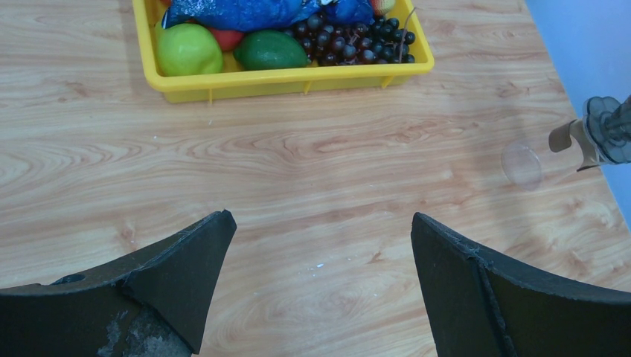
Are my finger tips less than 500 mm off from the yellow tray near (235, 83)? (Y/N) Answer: Y
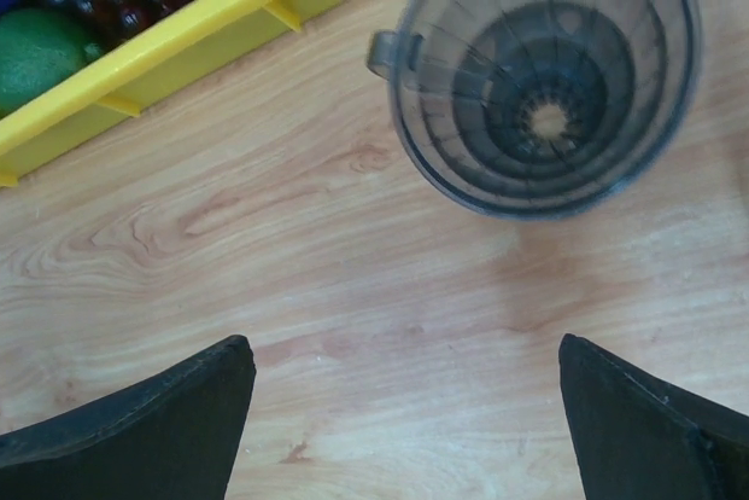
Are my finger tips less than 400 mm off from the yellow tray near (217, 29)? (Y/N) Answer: Y
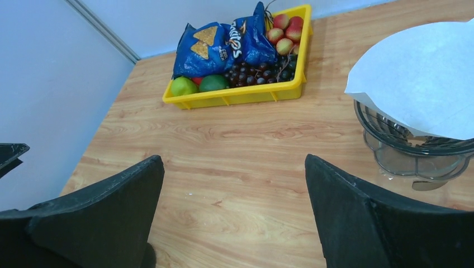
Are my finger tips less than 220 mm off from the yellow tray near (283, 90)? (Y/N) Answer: N
